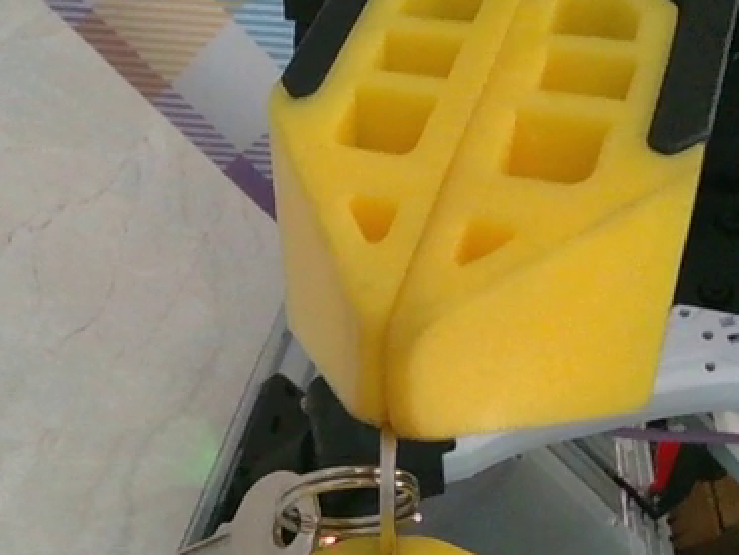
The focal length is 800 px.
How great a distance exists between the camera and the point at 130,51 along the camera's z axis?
69.2 centimetres

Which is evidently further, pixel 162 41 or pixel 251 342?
pixel 162 41

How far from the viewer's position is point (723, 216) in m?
0.135

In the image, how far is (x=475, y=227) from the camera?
0.078m

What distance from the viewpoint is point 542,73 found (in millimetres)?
90

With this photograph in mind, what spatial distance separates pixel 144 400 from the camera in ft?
1.594

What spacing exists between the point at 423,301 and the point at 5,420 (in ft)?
1.307

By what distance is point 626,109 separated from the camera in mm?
84

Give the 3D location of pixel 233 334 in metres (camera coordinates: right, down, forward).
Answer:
(-0.098, 0.041, 0.576)

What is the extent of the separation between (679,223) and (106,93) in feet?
1.954

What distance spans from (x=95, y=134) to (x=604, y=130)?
0.550 meters

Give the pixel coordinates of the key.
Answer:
(233, 539)

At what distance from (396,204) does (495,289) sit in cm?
1.5

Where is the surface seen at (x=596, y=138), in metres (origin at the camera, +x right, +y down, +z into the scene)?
(0.024, -0.015, 0.084)

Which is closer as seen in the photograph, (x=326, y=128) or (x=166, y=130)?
(x=326, y=128)

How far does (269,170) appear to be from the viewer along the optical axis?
735 millimetres

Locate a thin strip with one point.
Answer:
[390, 493]

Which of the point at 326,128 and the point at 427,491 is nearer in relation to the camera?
the point at 326,128

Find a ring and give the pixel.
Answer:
(346, 503)

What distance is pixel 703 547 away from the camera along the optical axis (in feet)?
9.661
